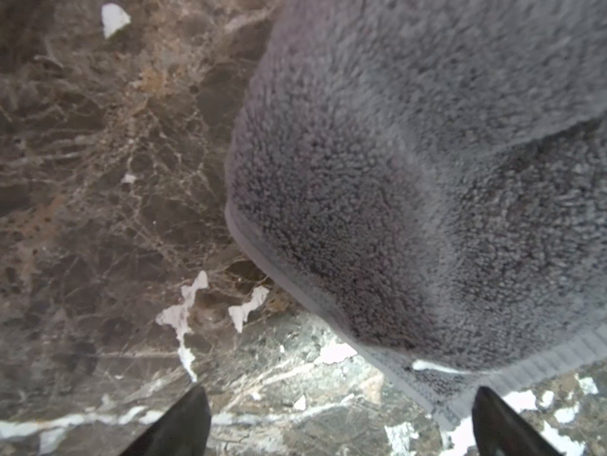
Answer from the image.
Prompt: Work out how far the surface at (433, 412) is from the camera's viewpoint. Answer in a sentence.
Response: The z-distance from the camera to the surface at (433, 412) is 14.0 centimeters.

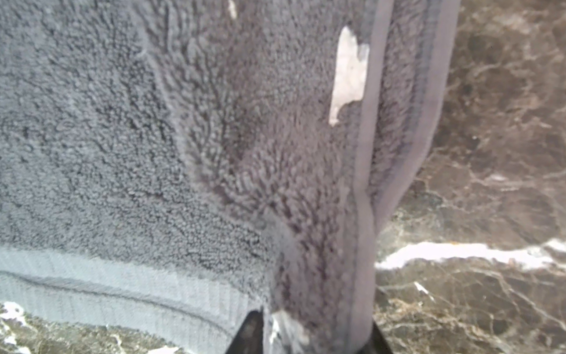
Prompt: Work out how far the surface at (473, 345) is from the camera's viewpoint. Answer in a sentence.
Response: The z-distance from the camera to the surface at (473, 345) is 13.3 centimeters.

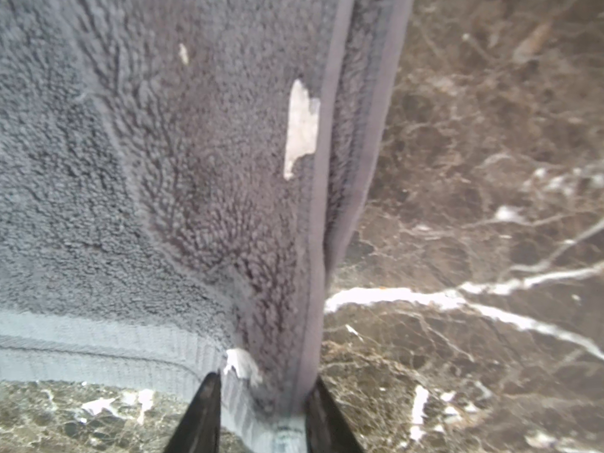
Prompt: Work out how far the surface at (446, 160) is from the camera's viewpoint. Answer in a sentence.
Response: The z-distance from the camera to the surface at (446, 160) is 11.6 centimeters.

